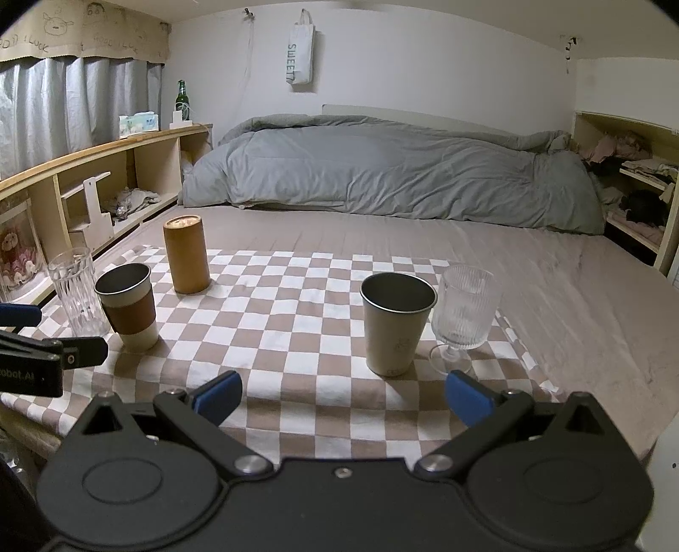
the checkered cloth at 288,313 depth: 45.7 centimetres.
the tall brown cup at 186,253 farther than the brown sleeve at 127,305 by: 14.5 centimetres.
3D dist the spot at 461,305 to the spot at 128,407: 30.9 centimetres.
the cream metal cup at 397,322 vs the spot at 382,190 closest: The cream metal cup at 397,322.
